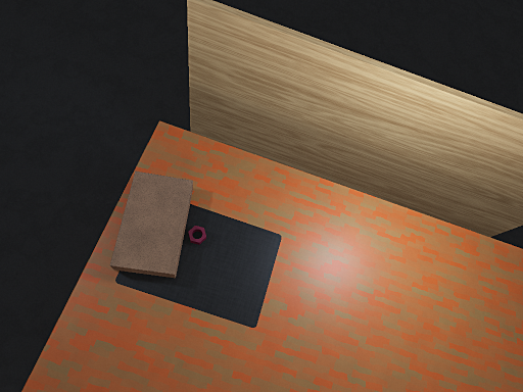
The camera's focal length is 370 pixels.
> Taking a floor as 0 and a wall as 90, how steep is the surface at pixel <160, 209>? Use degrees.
0°.
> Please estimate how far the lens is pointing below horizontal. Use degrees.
66°.
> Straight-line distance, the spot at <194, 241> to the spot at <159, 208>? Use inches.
4 in.
